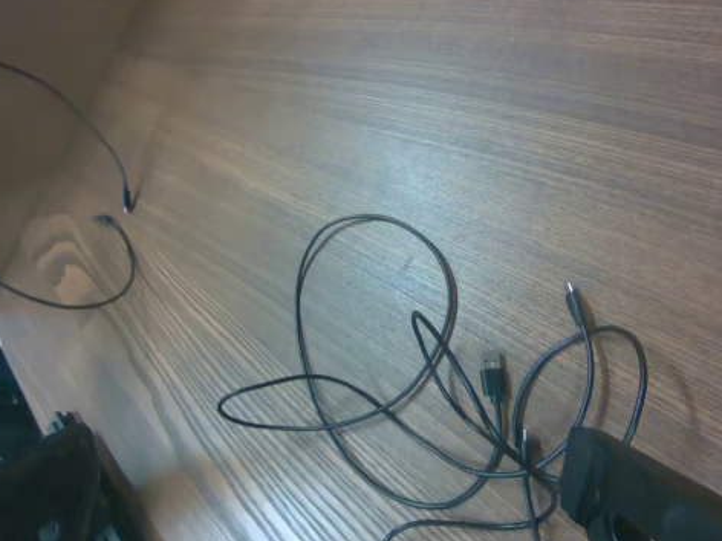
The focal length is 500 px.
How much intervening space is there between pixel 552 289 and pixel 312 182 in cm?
24.7

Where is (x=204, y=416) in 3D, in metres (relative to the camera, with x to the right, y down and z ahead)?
(-0.152, 0.142, 0.473)

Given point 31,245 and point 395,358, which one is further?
point 31,245

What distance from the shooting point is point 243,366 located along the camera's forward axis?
462mm

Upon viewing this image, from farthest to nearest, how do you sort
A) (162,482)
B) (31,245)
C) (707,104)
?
(31,245)
(162,482)
(707,104)

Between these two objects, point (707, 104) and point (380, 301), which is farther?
point (380, 301)

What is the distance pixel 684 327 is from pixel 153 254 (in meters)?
0.536

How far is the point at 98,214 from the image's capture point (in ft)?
2.304

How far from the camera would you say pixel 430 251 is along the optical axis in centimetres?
38.8

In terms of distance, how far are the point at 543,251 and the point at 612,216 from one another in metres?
0.047

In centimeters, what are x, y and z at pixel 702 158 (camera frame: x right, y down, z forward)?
(20.5, -6.8, 30.5)

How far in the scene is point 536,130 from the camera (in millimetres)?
368

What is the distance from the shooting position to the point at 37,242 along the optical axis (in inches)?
31.26

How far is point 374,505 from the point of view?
356mm

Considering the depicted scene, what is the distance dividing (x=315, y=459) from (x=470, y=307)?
0.562 feet

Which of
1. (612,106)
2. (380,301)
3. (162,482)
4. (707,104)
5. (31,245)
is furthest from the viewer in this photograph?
(31,245)

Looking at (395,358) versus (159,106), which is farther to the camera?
(159,106)

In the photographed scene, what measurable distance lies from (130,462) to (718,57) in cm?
60.9

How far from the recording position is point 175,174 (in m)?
0.617

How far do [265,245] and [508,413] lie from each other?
27.9 centimetres

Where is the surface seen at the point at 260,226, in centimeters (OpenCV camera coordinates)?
(-10.3, -4.4, 50.3)

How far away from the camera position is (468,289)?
36.3 centimetres

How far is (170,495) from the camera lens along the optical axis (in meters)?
0.468
